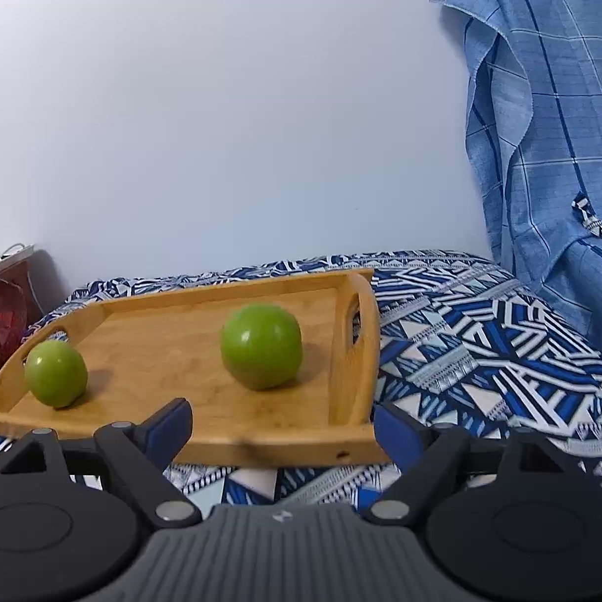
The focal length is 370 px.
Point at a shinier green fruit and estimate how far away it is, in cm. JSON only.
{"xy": [259, 338], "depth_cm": 23.5}
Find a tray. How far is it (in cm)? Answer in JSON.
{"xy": [149, 349], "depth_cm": 34.7}
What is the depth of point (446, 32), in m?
0.459
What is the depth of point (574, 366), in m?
0.236
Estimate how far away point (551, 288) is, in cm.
42.4
